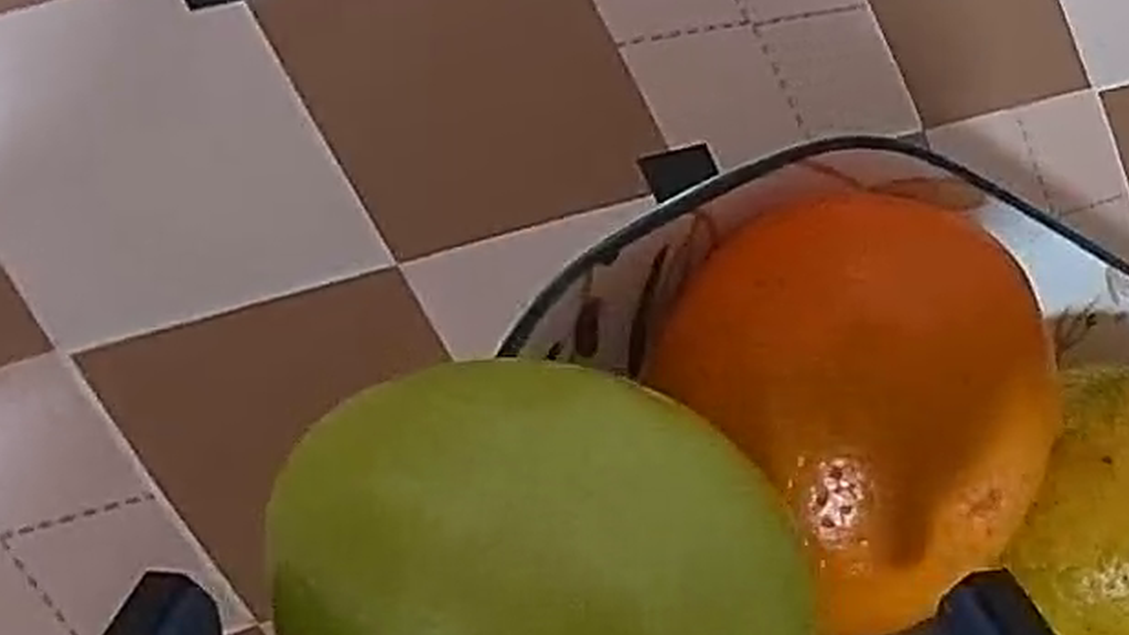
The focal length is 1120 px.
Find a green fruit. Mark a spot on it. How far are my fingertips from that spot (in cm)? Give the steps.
Where the fingertips would meet: at (571, 571), depth ≈ 13.1 cm
Green fruit: at (538, 593), depth ≈ 9.4 cm
Ahead = object depth − fingertip depth = 9.4 − 13.1 = -3.7 cm
Right of the fingertips ≈ -0.3 cm
Down from the fingertips ≈ -0.8 cm
Total distance = √(ahead² + right² + down²) = √((-3.7)² + (-0.3)² + (-0.8)²) = 3.8 cm
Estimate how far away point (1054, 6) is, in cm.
21.3
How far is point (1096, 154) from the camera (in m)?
0.22
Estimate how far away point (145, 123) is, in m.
0.15
